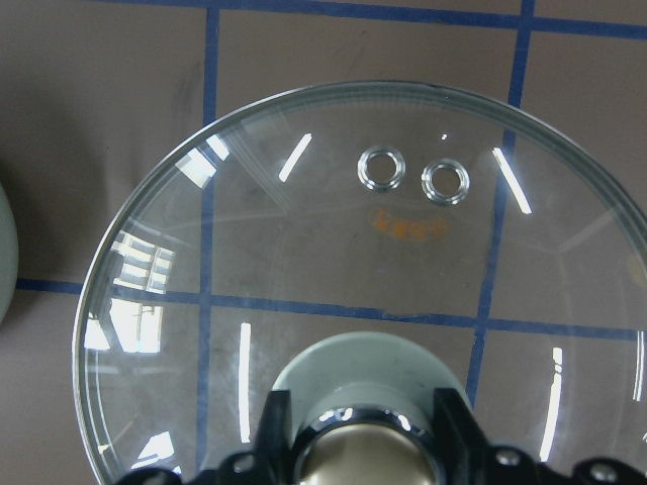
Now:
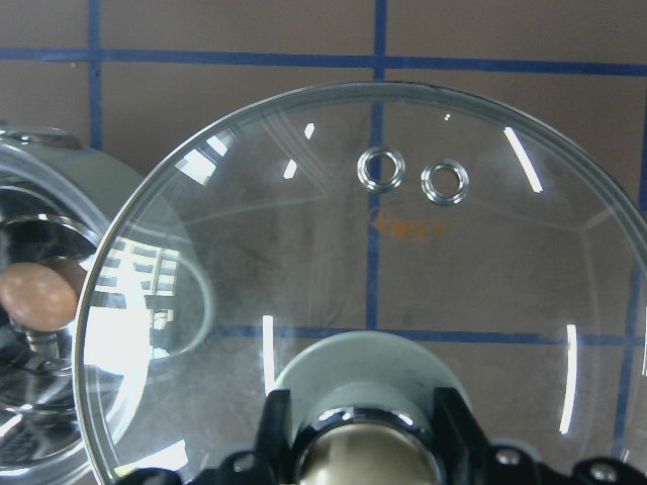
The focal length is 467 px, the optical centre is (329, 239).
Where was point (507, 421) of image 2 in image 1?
hidden
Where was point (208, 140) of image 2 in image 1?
moved
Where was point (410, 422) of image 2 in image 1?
moved
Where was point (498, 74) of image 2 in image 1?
[347, 20]
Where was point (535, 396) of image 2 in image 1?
hidden
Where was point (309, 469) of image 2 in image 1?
moved
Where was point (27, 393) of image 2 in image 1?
out of view
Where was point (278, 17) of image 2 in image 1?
out of view
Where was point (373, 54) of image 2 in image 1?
out of view
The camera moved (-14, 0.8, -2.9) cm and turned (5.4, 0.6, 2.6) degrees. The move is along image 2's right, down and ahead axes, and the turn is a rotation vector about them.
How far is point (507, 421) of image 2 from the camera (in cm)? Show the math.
Match in image 1: hidden, so can't triangulate
Depth ≈ 39.9 cm
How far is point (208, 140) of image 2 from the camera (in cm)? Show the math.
Match in image 1: it moved, so can't triangulate
Depth ≈ 20.7 cm
